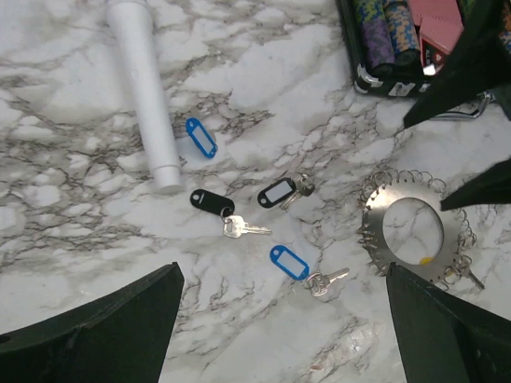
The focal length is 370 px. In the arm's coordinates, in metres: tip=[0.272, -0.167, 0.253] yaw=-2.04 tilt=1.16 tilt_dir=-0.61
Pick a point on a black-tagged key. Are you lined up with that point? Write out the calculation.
Black-tagged key: at (276, 193)
Going straight down, the gripper lands at: (224, 306)
Offset right in the image ~ 0.052 m
Offset up in the image ~ 0.127 m
Image right, in the arm's axes = (cos(yaw), sin(yaw)) = (cos(-2.04), sin(-2.04)) = (-0.452, -0.892)
Image up, in the arm's axes = (-sin(yaw), cos(yaw)) = (0.892, -0.452)
Move = offset right * image right + offset up * image up = 0.052 * (-0.452, -0.892) + 0.127 * (0.892, -0.452) = (0.090, -0.104) m
Goal = tip + move = (0.272, -0.167) + (0.090, -0.104) = (0.362, -0.271) m
Distance to move = sqrt(0.090**2 + (-0.104)**2) = 0.138 m
Lined up (within 0.02 m)? 0.138 >= 0.02, so no
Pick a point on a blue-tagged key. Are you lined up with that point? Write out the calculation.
Blue-tagged key: at (295, 267)
Going straight down, the gripper lands at: (224, 306)
Offset right in the image ~ 0.074 m
Offset up in the image ~ 0.043 m
Image right, in the arm's axes = (cos(yaw), sin(yaw)) = (cos(-2.04), sin(-2.04)) = (-0.452, -0.892)
Image up, in the arm's axes = (-sin(yaw), cos(yaw)) = (0.892, -0.452)
Move = offset right * image right + offset up * image up = 0.074 * (-0.452, -0.892) + 0.043 * (0.892, -0.452) = (0.005, -0.085) m
Goal = tip + move = (0.272, -0.167) + (0.005, -0.085) = (0.277, -0.252) m
Distance to move = sqrt(0.005**2 + (-0.085)**2) = 0.085 m
Lined up (within 0.02 m)? 0.085 >= 0.02, so no
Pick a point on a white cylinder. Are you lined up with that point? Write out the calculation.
White cylinder: at (127, 16)
Going straight down, the gripper lands at: (224, 306)
Offset right in the image ~ -0.119 m
Offset up in the image ~ 0.292 m
Image right, in the arm's axes = (cos(yaw), sin(yaw)) = (cos(-2.04), sin(-2.04)) = (-0.452, -0.892)
Image up, in the arm's axes = (-sin(yaw), cos(yaw)) = (0.892, -0.452)
Move = offset right * image right + offset up * image up = -0.119 * (-0.452, -0.892) + 0.292 * (0.892, -0.452) = (0.314, -0.026) m
Goal = tip + move = (0.272, -0.167) + (0.314, -0.026) = (0.586, -0.193) m
Distance to move = sqrt(0.314**2 + (-0.026)**2) = 0.315 m
Lined up (within 0.02 m)? 0.315 >= 0.02, so no
